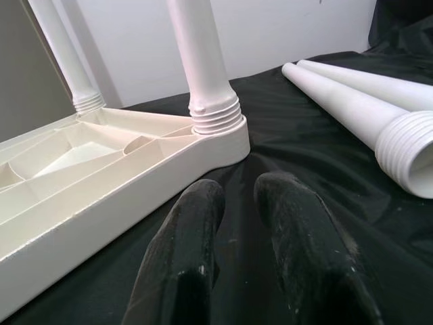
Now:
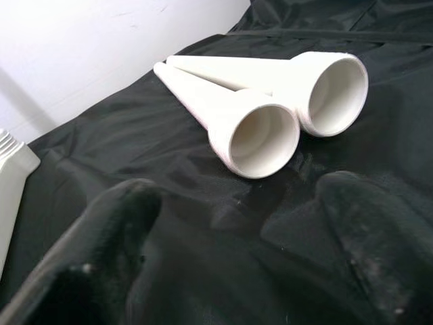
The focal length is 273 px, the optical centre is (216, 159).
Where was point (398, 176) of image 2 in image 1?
out of view
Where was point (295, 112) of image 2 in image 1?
out of view
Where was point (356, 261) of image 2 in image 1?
on the gripper
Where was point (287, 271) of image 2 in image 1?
on the gripper
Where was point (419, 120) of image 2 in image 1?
out of view
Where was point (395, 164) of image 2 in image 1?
out of view
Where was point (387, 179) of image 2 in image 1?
out of view
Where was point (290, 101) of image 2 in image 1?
out of view
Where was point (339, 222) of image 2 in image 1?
on the gripper
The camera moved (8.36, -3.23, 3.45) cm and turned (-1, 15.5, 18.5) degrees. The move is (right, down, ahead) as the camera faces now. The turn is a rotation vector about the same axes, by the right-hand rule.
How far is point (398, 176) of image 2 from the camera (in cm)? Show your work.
Same point in image 1: out of view, so can't triangulate
Depth ≈ 13.7 cm
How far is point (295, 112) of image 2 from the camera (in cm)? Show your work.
Same point in image 1: out of view, so can't triangulate
Depth ≈ 15.2 cm
